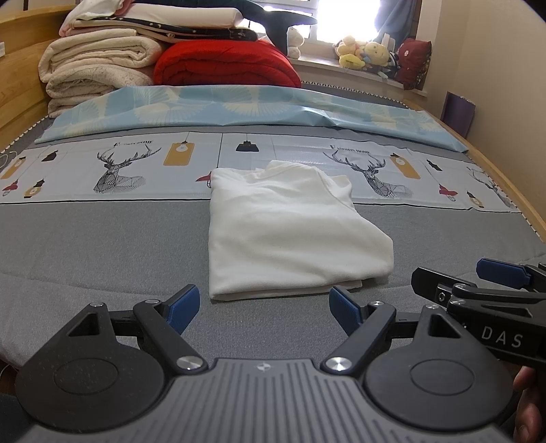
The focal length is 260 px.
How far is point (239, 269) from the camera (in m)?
0.319
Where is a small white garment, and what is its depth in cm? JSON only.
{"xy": [290, 232], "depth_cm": 35.2}
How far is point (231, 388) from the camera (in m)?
0.051
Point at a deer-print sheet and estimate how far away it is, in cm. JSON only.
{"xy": [119, 170], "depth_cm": 51.1}
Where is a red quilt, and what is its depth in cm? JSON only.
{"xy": [225, 65], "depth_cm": 78.1}
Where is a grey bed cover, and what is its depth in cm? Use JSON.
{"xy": [102, 252], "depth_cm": 34.1}
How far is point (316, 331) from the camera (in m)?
0.287
